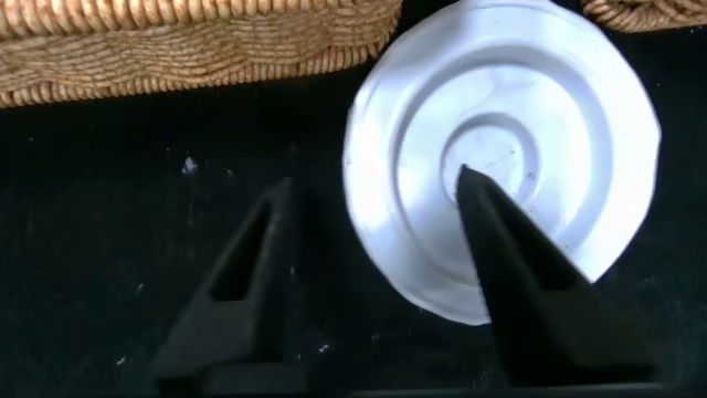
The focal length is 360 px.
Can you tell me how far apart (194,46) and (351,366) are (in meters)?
0.128

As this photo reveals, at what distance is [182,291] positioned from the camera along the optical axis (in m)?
0.138

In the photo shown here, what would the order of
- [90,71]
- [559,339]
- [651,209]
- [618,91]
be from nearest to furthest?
[559,339] → [90,71] → [618,91] → [651,209]

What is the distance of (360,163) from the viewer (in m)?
0.122

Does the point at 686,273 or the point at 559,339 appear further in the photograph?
the point at 686,273

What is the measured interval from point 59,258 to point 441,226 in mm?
144

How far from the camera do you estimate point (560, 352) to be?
0.066m

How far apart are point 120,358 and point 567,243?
0.579ft

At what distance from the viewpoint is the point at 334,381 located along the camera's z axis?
14.5cm

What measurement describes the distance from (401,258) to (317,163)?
48mm

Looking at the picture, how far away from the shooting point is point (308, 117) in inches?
5.44

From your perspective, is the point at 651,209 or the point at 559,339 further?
the point at 651,209

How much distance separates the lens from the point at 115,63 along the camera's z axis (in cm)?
10.4

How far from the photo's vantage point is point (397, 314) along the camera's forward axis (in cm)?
14.5

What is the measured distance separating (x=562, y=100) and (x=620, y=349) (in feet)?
0.323

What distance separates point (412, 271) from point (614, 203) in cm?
8.0

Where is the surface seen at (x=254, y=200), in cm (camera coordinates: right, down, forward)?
(-3.6, 0.1, 13.8)

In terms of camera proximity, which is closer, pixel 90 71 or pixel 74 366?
pixel 90 71

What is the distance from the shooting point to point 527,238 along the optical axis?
0.091 metres

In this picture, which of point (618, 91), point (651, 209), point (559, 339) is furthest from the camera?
point (651, 209)

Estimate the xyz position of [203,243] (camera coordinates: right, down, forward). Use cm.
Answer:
(-5.5, 1.8, 13.7)

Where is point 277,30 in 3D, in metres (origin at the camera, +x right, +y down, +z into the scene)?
(-0.019, -0.046, 0.098)

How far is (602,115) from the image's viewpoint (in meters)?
0.129
